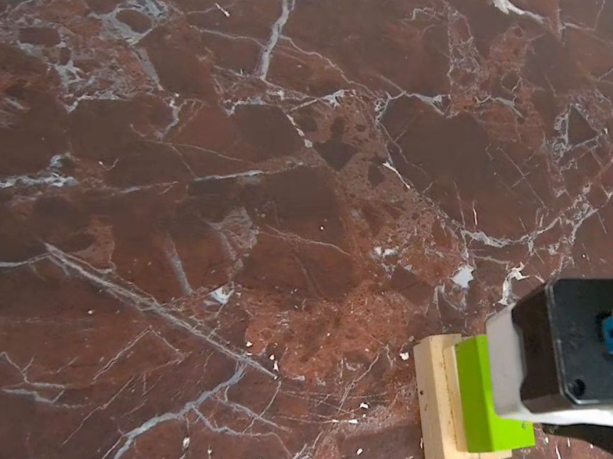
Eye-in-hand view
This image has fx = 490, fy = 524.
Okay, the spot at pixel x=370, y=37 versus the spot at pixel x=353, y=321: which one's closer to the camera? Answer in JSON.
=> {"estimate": "spot at pixel x=353, y=321"}
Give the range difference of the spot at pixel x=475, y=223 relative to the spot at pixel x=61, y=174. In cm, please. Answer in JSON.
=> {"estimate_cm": 5.1}
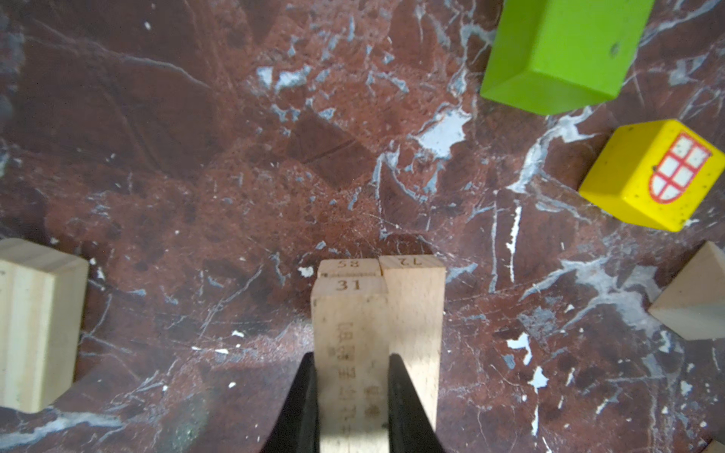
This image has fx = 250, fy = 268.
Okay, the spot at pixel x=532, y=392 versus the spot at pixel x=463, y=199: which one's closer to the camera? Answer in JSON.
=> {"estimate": "spot at pixel x=463, y=199"}
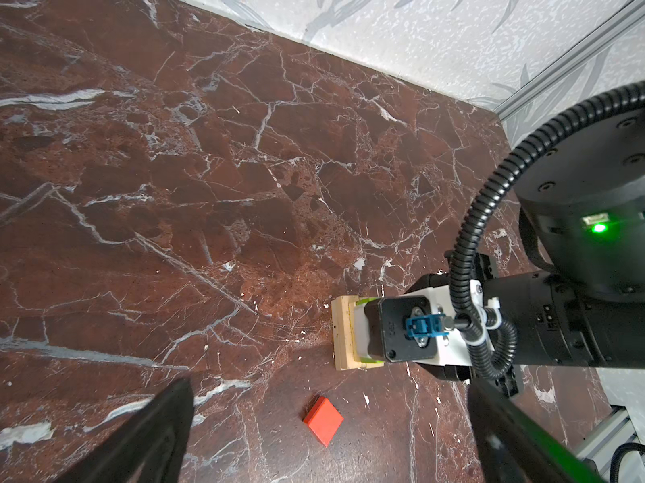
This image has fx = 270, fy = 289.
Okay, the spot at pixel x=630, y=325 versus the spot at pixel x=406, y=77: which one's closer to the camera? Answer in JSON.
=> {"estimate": "spot at pixel x=630, y=325"}
